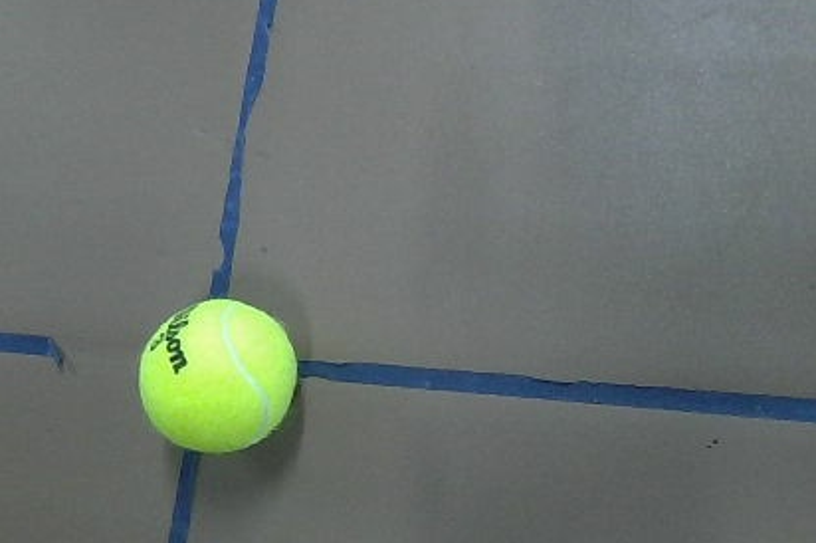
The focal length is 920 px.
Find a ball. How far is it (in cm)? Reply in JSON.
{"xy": [220, 361], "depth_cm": 38.5}
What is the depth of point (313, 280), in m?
0.452
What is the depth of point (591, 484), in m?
0.405
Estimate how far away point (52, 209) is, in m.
0.491
